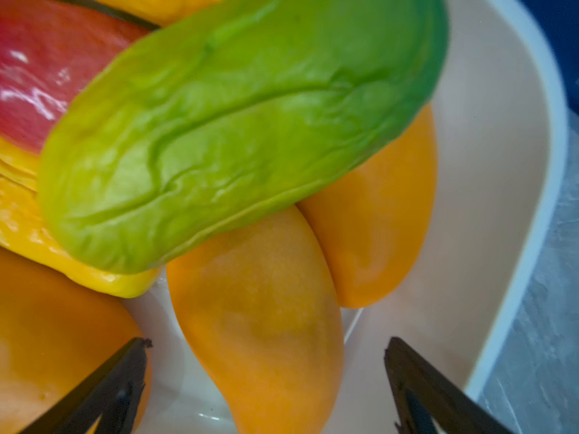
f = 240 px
At what distance from the camera does the green mango at [226, 131] appear? Round it.
=> That's 5 cm.
I want to know how far the spot at pixel [131, 291] is from the camera. Round it.
=> Roughly 12 cm from the viewpoint.
Is the orange mango at [256, 319] or is the spot at pixel [404, 319] the farther one from the camera?
=> The spot at pixel [404, 319].
depth of the spot at pixel [284, 366]
Round it.
=> Somewhere near 10 cm.
How far back from the spot at pixel [286, 316] is the spot at pixel [483, 267] along the optical axis? Round it.
=> That's about 3 cm.
Estimate depth: the spot at pixel [168, 330]. Round it.
=> Roughly 15 cm.
How far off is the spot at pixel [124, 293] from whoever took this picture? Round it.
=> About 11 cm.
Measure the spot at pixel [284, 366] to the spot at pixel [131, 291], straight line. Round it.
=> roughly 8 cm
